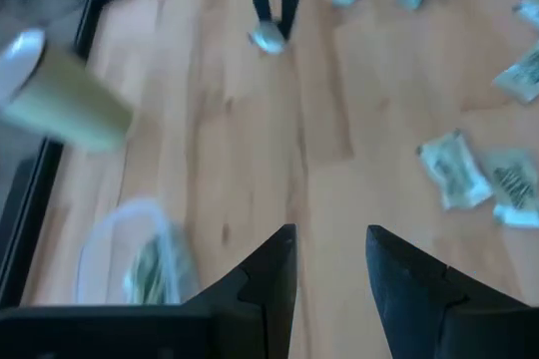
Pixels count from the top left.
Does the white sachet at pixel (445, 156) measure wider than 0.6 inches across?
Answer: yes
